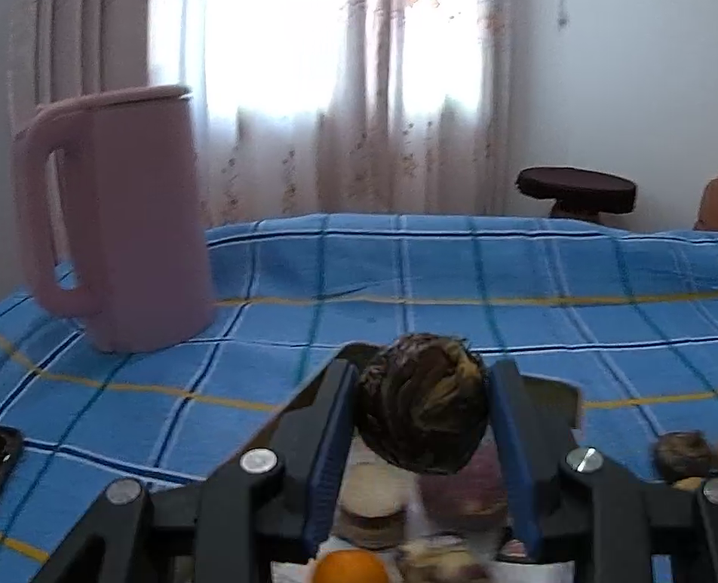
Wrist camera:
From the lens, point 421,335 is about 12 centimetres away.
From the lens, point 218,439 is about 26 centimetres away.
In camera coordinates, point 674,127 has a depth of 191 centimetres.
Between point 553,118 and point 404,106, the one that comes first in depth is point 404,106.
